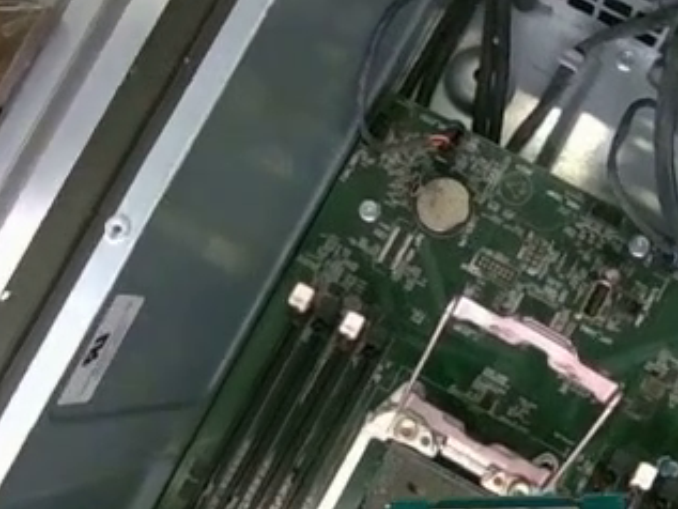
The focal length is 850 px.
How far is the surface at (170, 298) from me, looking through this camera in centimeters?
23.8 cm

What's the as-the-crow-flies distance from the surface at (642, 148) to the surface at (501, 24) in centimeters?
7.2 cm

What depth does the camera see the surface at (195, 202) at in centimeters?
21.9 cm

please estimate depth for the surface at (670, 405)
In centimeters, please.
29.4 cm

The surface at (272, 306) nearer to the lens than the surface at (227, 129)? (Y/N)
N

